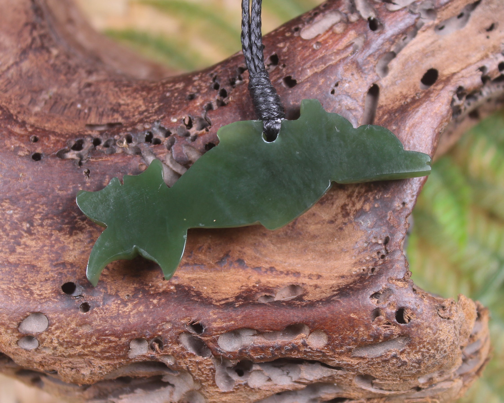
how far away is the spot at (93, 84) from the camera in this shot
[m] 0.126
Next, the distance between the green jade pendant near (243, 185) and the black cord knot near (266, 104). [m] 0.013
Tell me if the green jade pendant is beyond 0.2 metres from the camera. Nope
